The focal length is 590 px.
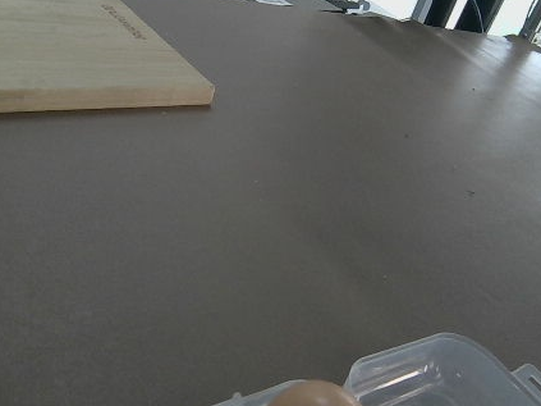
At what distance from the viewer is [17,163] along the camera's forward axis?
0.350m

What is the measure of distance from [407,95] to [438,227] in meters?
0.279

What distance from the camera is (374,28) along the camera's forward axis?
0.897 meters

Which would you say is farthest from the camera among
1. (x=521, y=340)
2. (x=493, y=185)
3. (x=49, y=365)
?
(x=493, y=185)

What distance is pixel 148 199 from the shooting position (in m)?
0.360

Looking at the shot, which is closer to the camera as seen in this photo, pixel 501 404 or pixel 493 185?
pixel 501 404

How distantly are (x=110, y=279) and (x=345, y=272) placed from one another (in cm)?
14.1

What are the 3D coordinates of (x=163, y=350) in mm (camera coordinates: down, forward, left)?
(66, 270, 48)

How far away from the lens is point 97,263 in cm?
30.3

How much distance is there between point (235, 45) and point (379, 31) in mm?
341

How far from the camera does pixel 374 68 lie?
0.725 metres

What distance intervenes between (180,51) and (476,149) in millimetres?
313

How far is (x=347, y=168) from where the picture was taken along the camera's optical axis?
0.477 m

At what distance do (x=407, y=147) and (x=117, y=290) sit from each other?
1.124 feet

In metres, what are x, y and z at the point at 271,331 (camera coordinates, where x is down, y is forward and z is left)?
(0.064, 0.300, -0.001)

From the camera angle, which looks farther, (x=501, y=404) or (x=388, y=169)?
(x=388, y=169)

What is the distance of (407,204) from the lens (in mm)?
460

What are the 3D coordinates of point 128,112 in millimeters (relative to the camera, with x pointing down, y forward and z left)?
(-67, 441, 104)

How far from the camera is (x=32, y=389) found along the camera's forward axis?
9.26 inches

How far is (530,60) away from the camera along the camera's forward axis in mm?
1081

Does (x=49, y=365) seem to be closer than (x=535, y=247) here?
Yes

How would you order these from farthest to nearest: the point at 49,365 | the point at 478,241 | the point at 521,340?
the point at 478,241
the point at 521,340
the point at 49,365

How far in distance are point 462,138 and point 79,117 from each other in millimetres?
390
